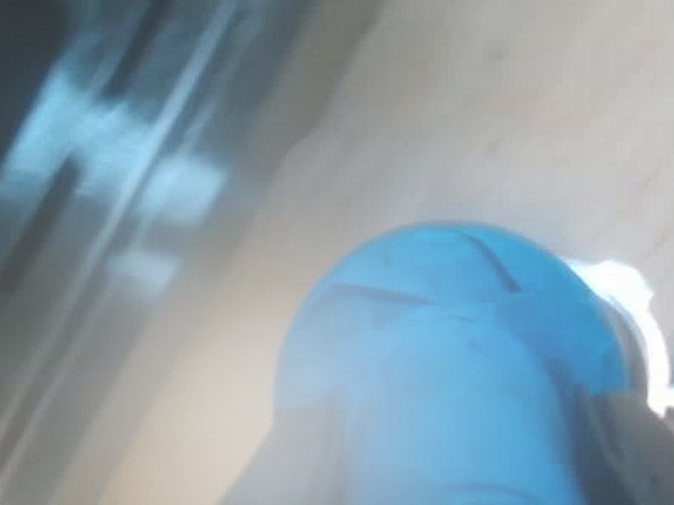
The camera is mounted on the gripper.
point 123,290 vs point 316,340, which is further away point 123,290
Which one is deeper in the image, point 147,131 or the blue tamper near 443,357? point 147,131
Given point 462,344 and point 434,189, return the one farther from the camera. point 434,189
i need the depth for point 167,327 24 cm
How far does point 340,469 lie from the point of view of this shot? 11 cm
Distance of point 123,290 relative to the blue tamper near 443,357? 12 cm
